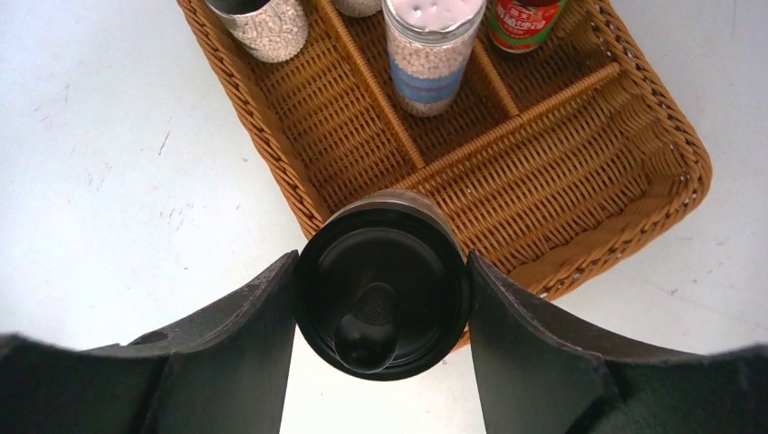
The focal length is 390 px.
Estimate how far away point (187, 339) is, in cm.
7.0
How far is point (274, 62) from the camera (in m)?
0.366
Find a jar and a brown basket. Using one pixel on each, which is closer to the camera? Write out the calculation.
Jar: at (523, 18), depth ≈ 29.0 cm
Brown basket: at (558, 163), depth ≈ 35.1 cm
Comparison: 29.0 < 35.1
Answer: jar
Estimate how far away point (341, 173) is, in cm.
36.1
